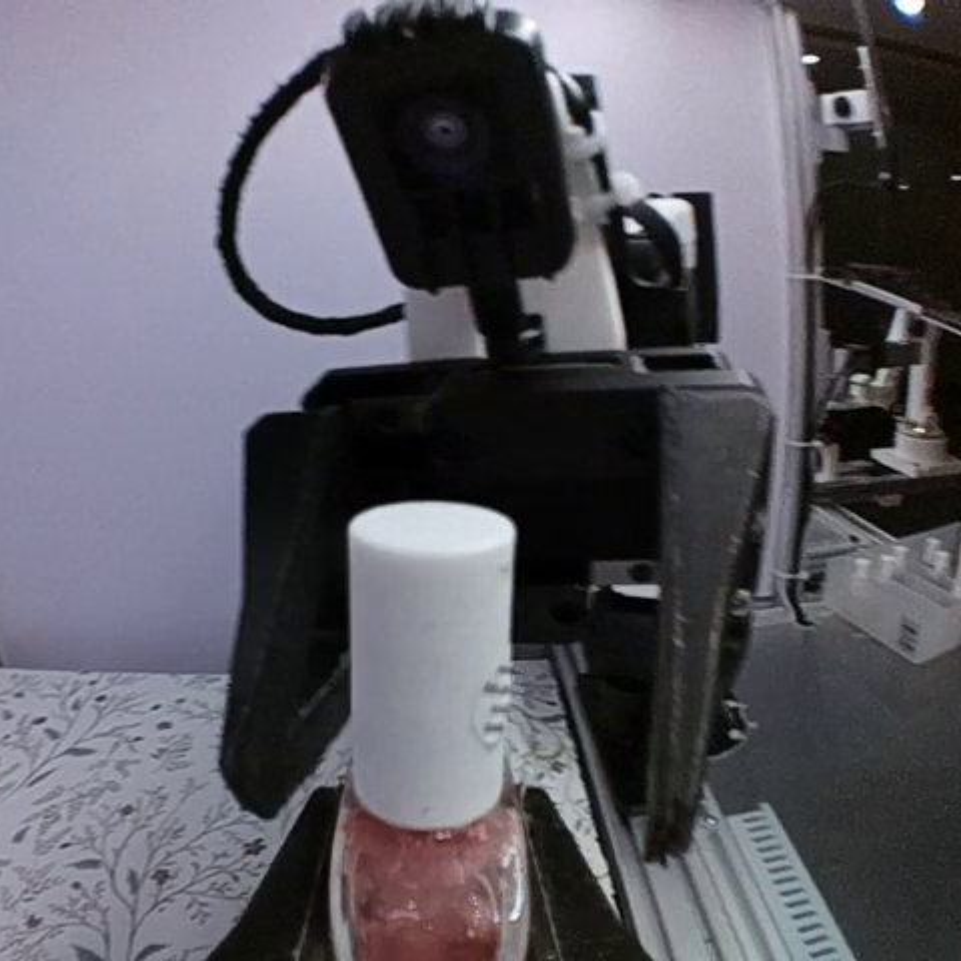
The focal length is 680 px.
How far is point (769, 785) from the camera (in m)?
0.455
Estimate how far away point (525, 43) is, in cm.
9.1
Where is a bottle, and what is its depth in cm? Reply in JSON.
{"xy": [429, 835], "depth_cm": 6.2}
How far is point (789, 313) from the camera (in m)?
0.652
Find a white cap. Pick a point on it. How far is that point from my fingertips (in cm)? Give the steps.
Where the fingertips would meet: pixel (427, 816), depth ≈ 9.4 cm
White cap: pixel (429, 565), depth ≈ 5.6 cm
Forward = object depth - fingertip depth = 5.6 - 9.4 = -3.8 cm
Right of the fingertips ≈ 0.0 cm
Down from the fingertips ≈ -4.4 cm
Straight-line distance = √(forward² + right² + down²) = √((-3.8)² + 0.0² + (-4.4)²) = 5.8 cm
